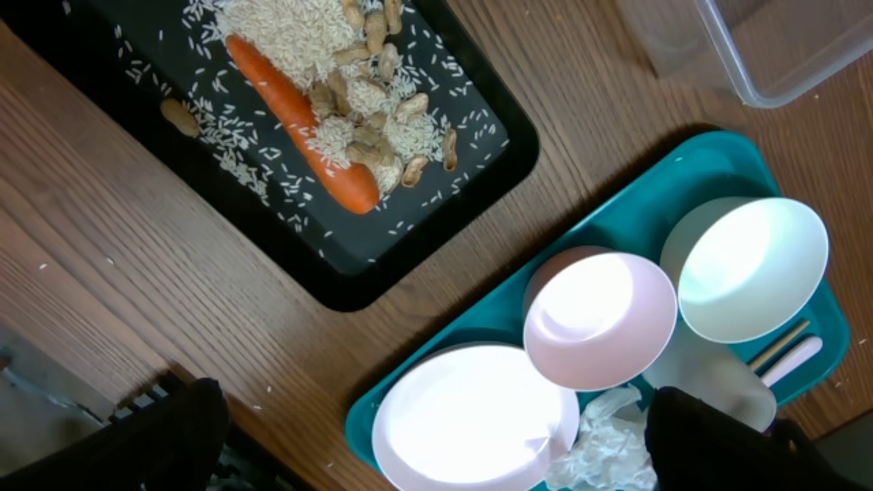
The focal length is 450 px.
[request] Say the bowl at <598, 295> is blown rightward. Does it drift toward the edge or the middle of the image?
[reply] The edge
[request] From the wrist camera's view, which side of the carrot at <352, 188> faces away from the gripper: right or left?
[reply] Left
